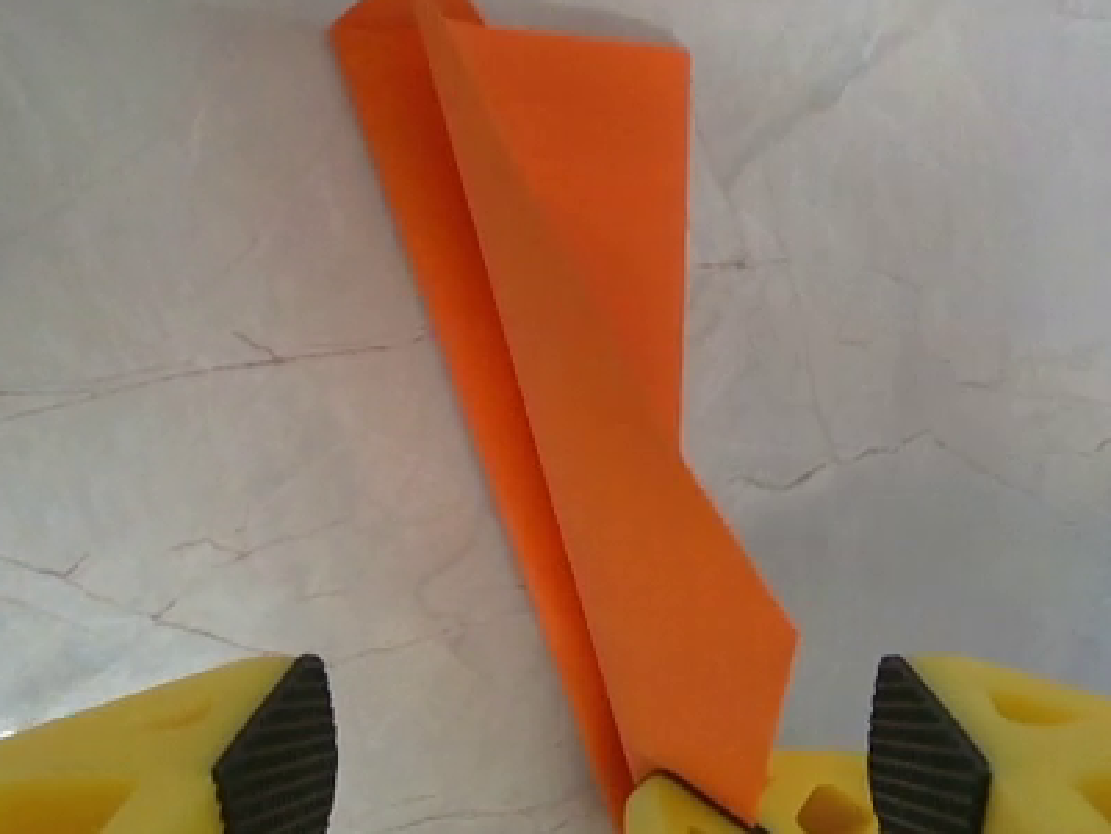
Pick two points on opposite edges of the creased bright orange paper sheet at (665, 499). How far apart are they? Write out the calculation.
Physical size ≈ 12.9 cm
Endpoints: (503, 32), (764, 781)
Size in pixels = √((764 - 503)² + (781 - 32)²) = 793 px
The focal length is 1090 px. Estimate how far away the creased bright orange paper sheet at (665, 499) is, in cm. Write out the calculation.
Depth = focal length · physical size / size in pixels = 1090 · 12.9 / 793 = 17.7 cm
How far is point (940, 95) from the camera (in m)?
0.25
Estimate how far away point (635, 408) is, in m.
0.17
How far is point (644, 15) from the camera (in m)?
0.19
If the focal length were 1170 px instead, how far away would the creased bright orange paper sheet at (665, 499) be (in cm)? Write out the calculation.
Depth = focal length · physical size / size in pixels = 1170 · 12.9 / 793 = 19.0 cm
